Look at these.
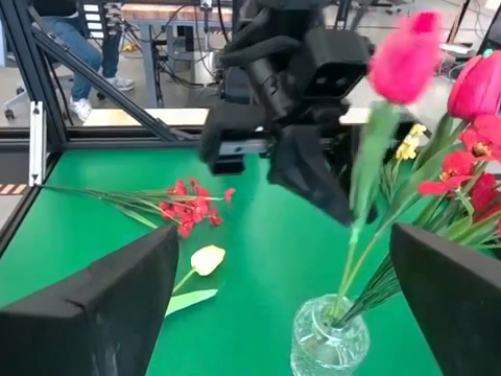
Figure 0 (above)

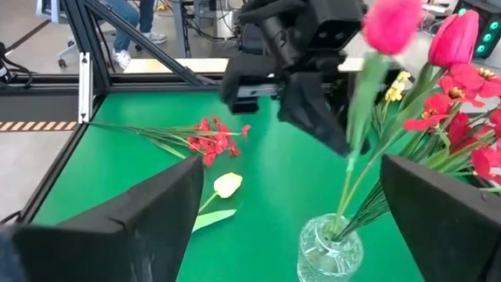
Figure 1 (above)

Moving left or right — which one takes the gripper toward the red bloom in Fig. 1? right
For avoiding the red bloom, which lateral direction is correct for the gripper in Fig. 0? left
